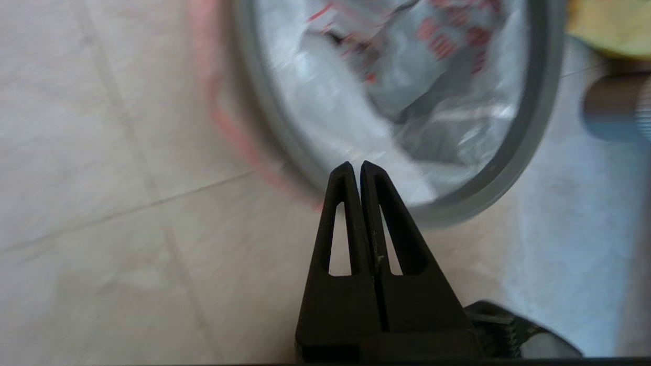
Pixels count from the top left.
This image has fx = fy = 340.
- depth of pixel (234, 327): 49 cm
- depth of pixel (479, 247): 66 cm
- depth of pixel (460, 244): 64 cm
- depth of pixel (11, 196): 38 cm
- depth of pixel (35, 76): 37 cm
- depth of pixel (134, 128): 41 cm
